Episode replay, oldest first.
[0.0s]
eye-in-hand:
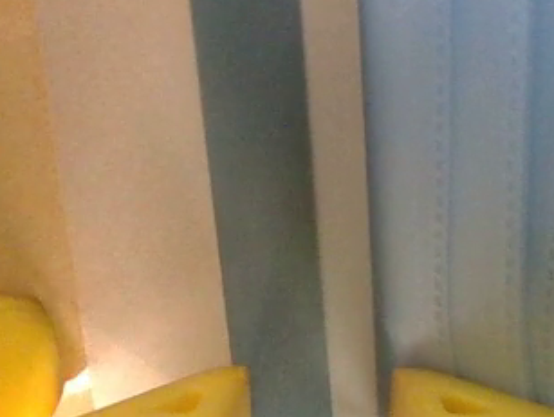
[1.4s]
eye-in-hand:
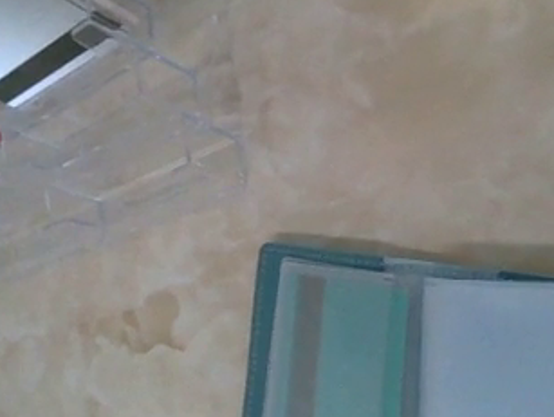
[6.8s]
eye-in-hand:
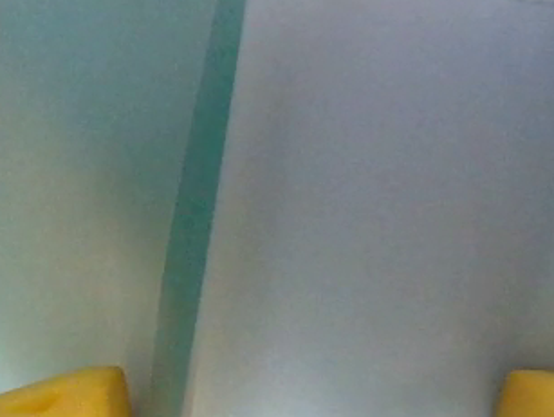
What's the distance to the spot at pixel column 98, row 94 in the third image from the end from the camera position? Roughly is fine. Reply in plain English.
The spot at pixel column 98, row 94 in the third image from the end lies at roughly 8 cm from the camera.
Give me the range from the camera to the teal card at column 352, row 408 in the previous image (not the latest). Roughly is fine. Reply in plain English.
The distance between the lens and the teal card at column 352, row 408 in the previous image (not the latest) is 24 cm.
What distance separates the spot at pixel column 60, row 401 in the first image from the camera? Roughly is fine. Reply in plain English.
The z-distance from the camera to the spot at pixel column 60, row 401 in the first image is 10 cm.
